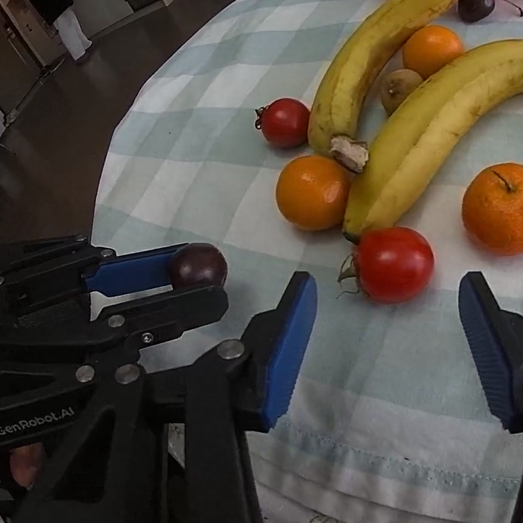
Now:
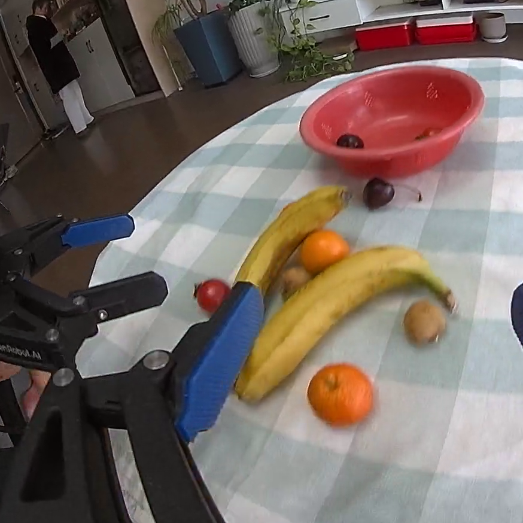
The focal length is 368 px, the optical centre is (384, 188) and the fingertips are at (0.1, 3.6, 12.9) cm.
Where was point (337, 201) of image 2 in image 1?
out of view
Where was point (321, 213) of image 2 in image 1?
[433, 2]
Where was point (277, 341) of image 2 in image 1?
[408, 144]
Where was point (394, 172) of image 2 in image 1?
out of view
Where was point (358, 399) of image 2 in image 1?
out of view
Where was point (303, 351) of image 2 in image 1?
[438, 161]
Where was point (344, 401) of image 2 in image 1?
out of view
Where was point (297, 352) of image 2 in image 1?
[433, 161]
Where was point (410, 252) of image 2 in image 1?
out of view
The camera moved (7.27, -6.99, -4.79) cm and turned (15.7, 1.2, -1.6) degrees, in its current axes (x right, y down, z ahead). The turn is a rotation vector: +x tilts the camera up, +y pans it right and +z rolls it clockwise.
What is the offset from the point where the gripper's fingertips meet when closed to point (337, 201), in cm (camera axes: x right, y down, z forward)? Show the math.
Match in image 1: out of view, so can't triangulate
Depth ≈ 26.2 cm
Right of the camera = (x - centre x) × depth / focal length = (337 - 384) × 26.2 / 368 = -3.3 cm
Down from the camera = (y - centre y) × depth / focal length = (201 - 188) × 26.2 / 368 = 0.9 cm
From the fingertips = (right, down, depth) - fingertips = (-3.3, 0.9, 26.2) - (0.1, 3.6, 12.9) = (-3.4, -2.7, 13.3) cm
Would the fingertips close on that exact spot? no
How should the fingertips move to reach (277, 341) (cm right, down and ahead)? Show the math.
Match in image 1: (408, 144)
Lens distortion: too large to triangulate
Depth ≈ 20.6 cm
Right of the camera ≈ -6.6 cm
Down from the camera ≈ 9.5 cm
From the fingertips = (right, down, depth) - fingertips = (-6.6, 9.5, 20.6) - (0.1, 3.6, 12.9) = (-6.7, 5.9, 7.7) cm
Would the fingertips close on that exact spot? no
